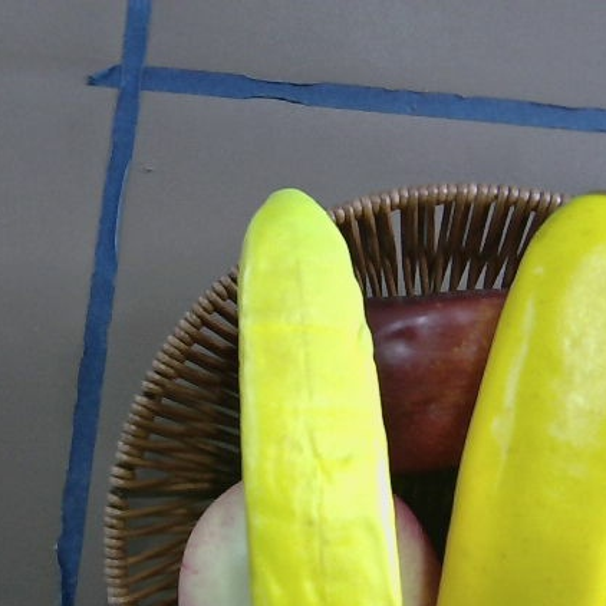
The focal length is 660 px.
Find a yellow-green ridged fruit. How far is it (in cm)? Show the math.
Location: (326, 588)
Endpoints: (242, 446), (384, 435)
Size in pixels = √((384 - 242)² + (446 - 435)²) = 142 px
Physical size ≈ 2.8 cm
Distance = focal length × physical size / size in pixels = 660 × 2.8 / 142 = 13.0 cm
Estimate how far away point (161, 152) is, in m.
0.267
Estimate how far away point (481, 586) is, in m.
0.152
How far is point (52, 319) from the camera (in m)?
0.265
